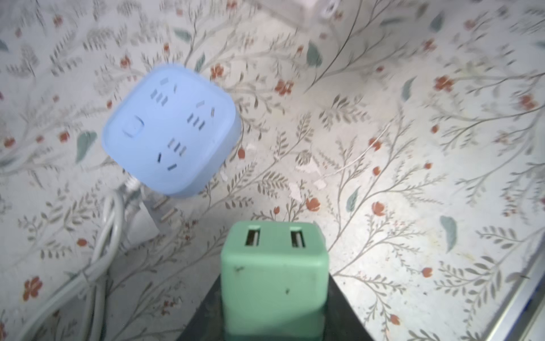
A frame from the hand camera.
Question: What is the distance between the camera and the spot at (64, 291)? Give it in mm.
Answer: 146 mm

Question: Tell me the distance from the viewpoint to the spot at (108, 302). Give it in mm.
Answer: 157 mm

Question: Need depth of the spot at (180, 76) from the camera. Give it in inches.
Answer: 6.8 in

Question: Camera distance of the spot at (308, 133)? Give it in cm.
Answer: 18.8 cm

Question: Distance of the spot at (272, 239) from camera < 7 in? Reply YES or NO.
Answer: YES

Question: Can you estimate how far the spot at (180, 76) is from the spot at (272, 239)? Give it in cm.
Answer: 16.6 cm

